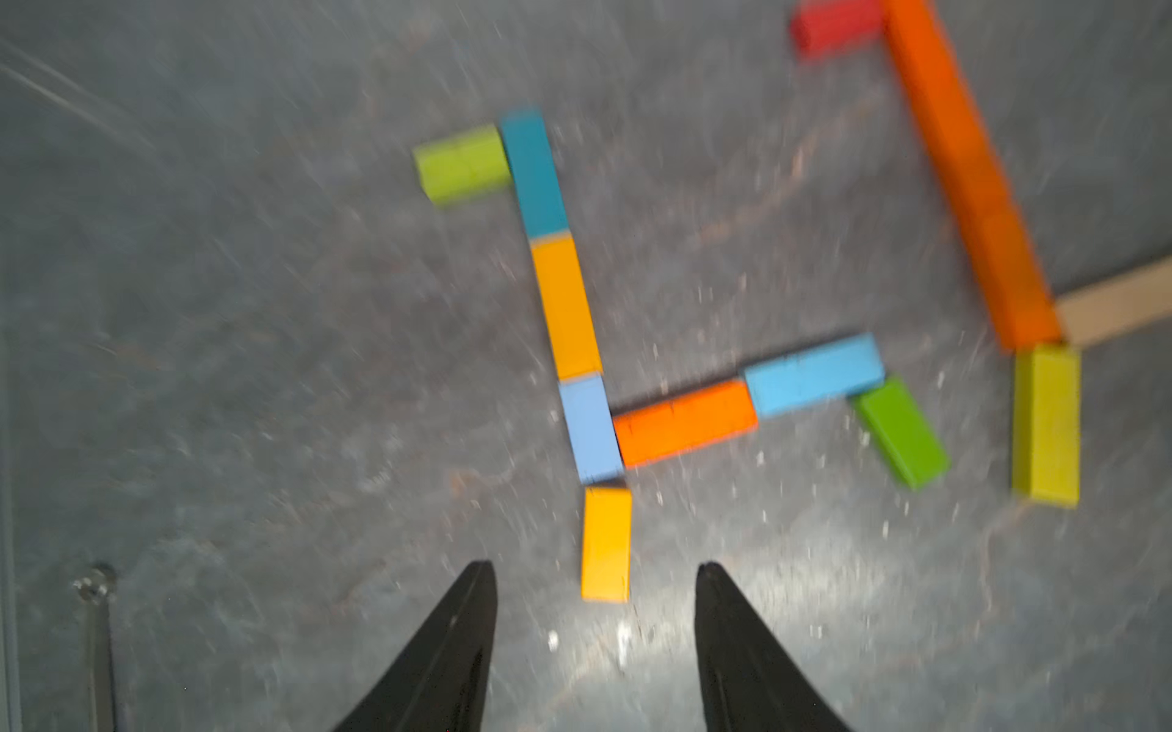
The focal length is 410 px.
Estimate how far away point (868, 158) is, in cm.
29.6
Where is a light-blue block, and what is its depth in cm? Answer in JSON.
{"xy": [589, 429], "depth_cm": 26.2}
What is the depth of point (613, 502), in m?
0.255
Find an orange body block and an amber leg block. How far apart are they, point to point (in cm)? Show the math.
Orange body block: pixel (685, 421), depth: about 26.2 cm
Amber leg block: pixel (606, 543), depth: about 25.2 cm
Offset in the image plane: about 8.6 cm
Depth offset = 26.2 - 25.2 = 1.0 cm
Total distance = sqrt(offset in the image plane^2 + depth offset^2) = sqrt(8.6^2 + 1.0^2) = 8.7 cm
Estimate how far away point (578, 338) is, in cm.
26.8
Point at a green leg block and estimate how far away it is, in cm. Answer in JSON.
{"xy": [901, 432], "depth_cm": 25.8}
